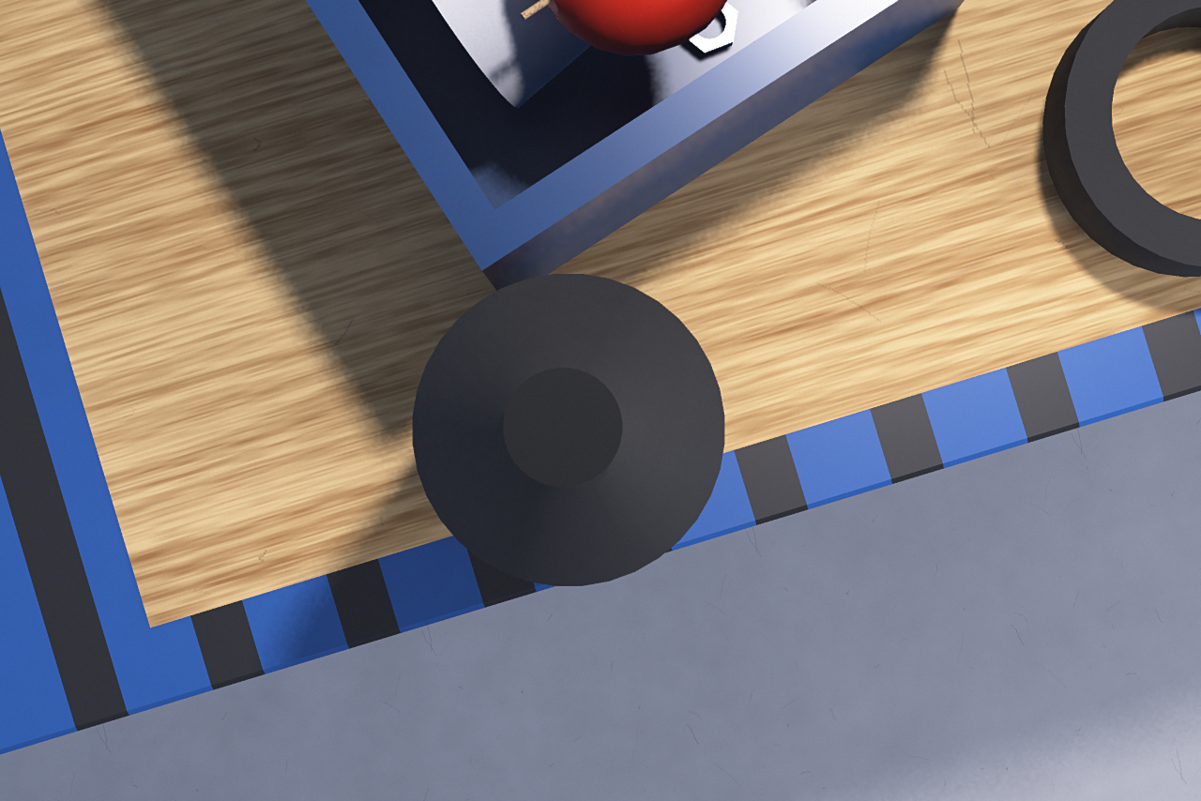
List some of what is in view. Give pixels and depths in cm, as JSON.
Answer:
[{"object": "bottle", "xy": [569, 430], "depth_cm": 66.4}]

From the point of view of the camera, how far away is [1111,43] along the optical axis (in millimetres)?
928

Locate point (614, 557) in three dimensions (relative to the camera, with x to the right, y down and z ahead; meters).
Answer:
(0.004, 0.043, 0.730)

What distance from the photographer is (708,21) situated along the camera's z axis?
2.750ft

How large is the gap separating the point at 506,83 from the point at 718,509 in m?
0.184

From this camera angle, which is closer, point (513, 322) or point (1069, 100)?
point (513, 322)

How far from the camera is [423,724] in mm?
1817

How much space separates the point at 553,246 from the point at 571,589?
95.8 cm

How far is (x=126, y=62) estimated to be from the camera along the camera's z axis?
979mm

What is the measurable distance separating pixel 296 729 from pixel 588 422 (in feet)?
3.912

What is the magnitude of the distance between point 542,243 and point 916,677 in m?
1.028

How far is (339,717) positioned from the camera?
5.963 ft

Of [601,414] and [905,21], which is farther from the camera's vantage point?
[905,21]

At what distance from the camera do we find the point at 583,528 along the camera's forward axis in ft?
2.331

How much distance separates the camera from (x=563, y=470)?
66.4 cm

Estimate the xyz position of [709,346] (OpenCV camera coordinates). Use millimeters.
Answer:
(40, -20, 975)

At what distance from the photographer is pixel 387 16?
97.5 cm

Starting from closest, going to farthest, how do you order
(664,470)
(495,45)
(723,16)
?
(664,470) < (495,45) < (723,16)
